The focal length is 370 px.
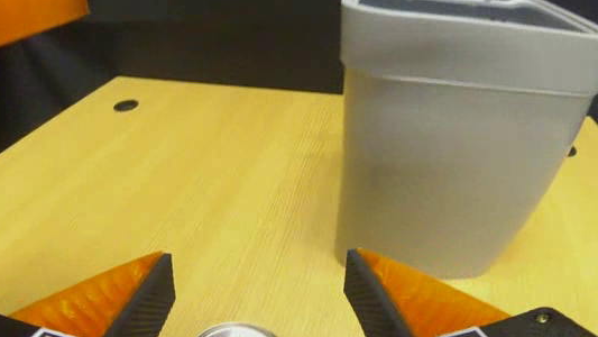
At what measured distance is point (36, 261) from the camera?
323 millimetres

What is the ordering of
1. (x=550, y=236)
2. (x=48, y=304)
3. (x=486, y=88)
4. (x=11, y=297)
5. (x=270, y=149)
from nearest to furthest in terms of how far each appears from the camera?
(x=48, y=304), (x=486, y=88), (x=11, y=297), (x=550, y=236), (x=270, y=149)

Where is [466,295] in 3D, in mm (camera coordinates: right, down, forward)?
(61, 55, 113)

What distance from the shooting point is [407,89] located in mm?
210

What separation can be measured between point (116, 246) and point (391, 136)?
32.4cm

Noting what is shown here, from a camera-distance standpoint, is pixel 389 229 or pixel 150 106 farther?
pixel 150 106

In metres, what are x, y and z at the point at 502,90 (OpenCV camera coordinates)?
(0.128, -0.048, 0.192)

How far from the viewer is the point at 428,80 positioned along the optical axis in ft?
0.66

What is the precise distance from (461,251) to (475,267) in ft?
0.14

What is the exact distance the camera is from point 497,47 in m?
0.17

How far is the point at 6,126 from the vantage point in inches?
27.39

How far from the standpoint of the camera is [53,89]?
699 mm

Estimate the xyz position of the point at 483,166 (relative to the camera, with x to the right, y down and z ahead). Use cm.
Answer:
(13.4, 0.4, 23.6)

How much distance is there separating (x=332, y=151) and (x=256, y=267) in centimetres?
24.3

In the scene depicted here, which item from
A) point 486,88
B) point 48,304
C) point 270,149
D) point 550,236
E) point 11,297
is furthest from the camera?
point 270,149

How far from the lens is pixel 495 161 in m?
0.23

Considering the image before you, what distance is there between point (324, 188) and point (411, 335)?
36.9cm

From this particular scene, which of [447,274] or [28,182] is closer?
[447,274]

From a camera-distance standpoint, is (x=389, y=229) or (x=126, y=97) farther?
(x=126, y=97)

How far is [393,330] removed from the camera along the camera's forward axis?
103mm

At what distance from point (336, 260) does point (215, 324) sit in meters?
0.14

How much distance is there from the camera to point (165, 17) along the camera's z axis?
0.60 m

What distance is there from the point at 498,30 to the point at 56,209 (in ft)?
1.70
